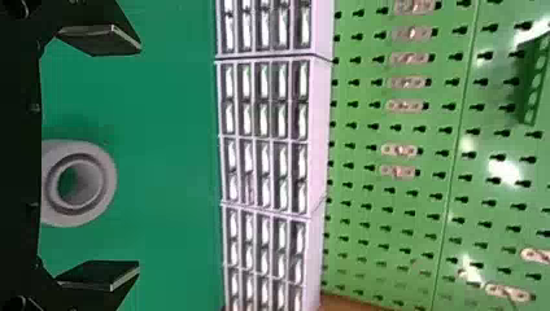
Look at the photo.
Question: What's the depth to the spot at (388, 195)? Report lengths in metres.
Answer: approx. 0.673m

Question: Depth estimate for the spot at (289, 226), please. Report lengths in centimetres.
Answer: approx. 61.4cm

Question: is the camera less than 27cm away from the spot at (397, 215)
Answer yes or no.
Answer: no

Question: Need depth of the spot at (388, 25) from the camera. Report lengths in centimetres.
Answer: approx. 60.1cm

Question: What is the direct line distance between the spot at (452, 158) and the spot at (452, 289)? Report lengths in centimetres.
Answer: approx. 31.9cm

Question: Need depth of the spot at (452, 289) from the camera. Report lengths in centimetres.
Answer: approx. 65.9cm

